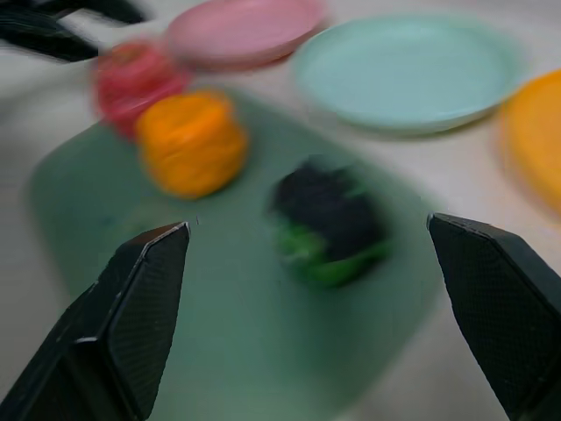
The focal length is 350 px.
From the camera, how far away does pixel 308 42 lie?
0.35 m

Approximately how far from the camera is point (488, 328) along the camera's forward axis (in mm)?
73

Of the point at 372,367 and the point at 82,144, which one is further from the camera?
the point at 82,144

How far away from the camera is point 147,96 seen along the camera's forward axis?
25.3cm

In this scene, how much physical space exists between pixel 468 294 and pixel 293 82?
0.934 ft

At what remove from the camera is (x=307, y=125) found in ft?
0.92

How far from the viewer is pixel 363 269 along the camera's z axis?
0.18 meters

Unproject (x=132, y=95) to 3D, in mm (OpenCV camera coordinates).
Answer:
(-104, -83, 249)

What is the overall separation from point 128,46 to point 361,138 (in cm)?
19.2

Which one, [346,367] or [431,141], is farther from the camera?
[431,141]

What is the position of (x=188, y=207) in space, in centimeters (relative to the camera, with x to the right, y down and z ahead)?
(-5.9, -0.2, 23.6)

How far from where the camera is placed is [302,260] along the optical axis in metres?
0.17

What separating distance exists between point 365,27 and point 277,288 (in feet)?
1.00

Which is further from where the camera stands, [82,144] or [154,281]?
[82,144]

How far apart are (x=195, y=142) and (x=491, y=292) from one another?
0.17 meters

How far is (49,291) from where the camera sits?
206 mm

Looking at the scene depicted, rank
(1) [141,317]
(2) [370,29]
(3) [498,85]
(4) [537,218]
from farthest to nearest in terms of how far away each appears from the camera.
(2) [370,29], (3) [498,85], (4) [537,218], (1) [141,317]

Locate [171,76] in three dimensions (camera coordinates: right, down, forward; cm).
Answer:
(-8.1, -10.3, 26.6)

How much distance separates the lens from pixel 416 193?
0.21 m

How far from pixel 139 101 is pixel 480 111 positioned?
0.806ft

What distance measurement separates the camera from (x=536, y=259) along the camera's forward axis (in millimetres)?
67

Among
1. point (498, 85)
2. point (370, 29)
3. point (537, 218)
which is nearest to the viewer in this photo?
point (537, 218)
